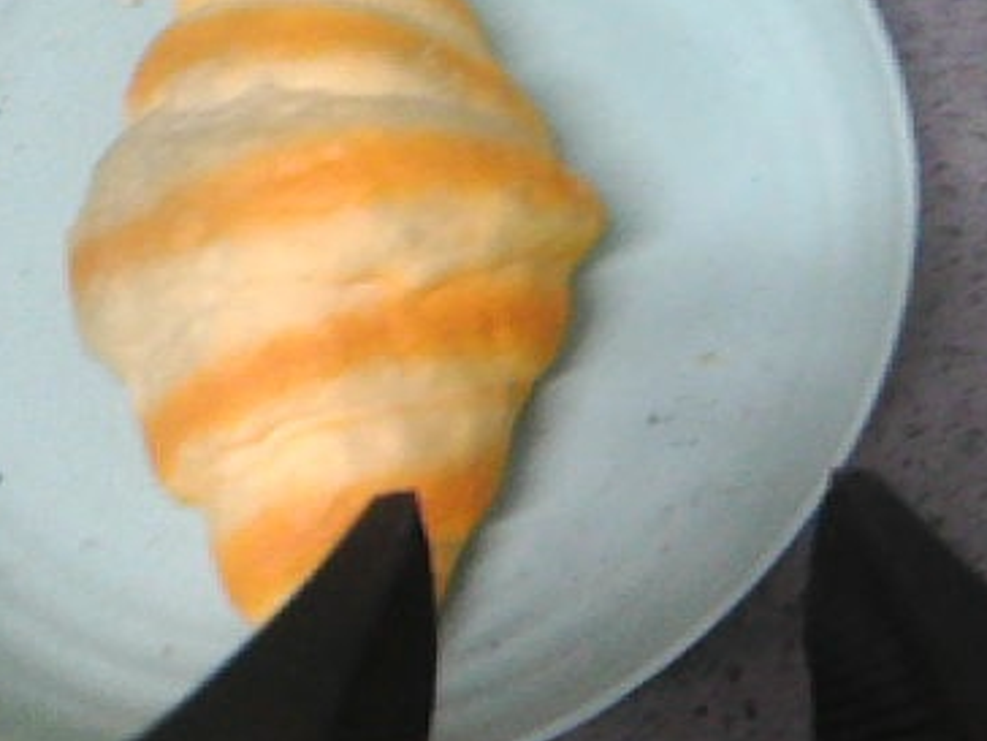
Quick check: the pale teal plate seen at [700, 4] or the bread seen at [329, 275], which is closer to the claw?
[A] the bread
[B] the pale teal plate

A

